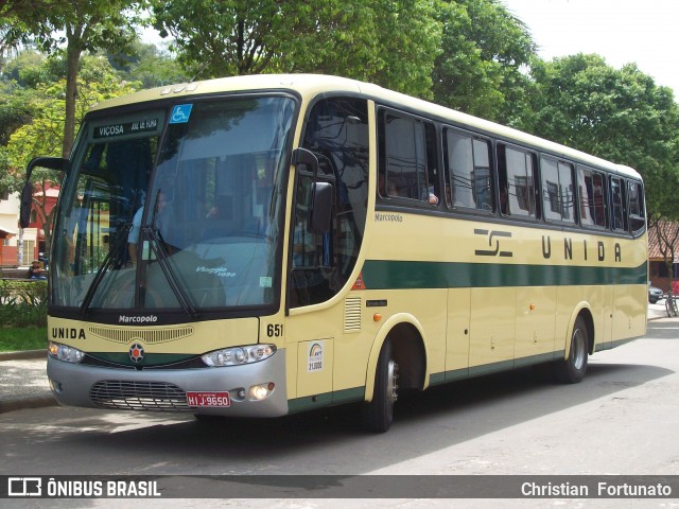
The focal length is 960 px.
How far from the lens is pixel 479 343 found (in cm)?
1148

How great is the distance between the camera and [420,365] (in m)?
10.2

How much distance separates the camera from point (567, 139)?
33.7m

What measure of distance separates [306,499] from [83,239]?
3517mm

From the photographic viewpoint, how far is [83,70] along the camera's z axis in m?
40.1

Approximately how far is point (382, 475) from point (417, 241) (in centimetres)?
316

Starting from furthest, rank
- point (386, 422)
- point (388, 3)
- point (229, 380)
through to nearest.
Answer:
point (388, 3) → point (386, 422) → point (229, 380)

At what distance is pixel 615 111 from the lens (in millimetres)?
33531

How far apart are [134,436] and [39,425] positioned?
5.02ft

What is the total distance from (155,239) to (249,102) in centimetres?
147

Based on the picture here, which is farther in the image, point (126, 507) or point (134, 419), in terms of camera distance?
point (134, 419)

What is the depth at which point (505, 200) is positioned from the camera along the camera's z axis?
12211 mm

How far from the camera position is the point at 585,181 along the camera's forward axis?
15102 mm

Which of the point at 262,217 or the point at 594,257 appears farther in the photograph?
the point at 594,257

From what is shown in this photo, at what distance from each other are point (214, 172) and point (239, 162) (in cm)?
22

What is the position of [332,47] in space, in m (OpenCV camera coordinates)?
(-0.13, -4.04, 18.73)

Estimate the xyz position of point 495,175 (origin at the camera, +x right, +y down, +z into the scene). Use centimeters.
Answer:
(196, -99, 1204)

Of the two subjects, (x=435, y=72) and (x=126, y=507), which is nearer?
(x=126, y=507)

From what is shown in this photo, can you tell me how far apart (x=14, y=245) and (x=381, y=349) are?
62347mm

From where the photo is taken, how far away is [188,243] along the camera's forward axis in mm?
8148

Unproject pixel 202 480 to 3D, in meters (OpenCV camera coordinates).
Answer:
(-1.04, 1.71, 7.26)

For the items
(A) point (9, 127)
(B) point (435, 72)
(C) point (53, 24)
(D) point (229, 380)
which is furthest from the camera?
(A) point (9, 127)

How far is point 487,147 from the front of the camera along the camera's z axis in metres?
11.9
